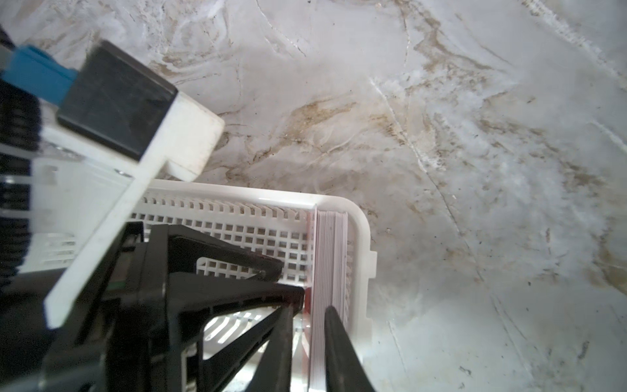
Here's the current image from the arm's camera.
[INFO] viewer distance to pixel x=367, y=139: 0.181m
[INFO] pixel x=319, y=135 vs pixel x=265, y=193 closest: Pixel x=265, y=193
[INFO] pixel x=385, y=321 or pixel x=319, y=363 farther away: Pixel x=385, y=321
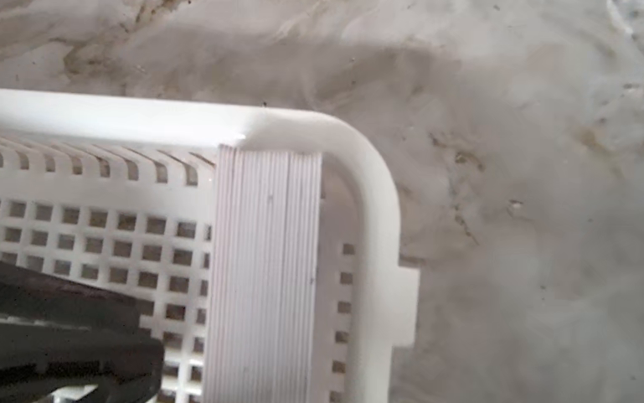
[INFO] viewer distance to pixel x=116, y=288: 0.166m
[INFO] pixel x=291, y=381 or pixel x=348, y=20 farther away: Pixel x=348, y=20
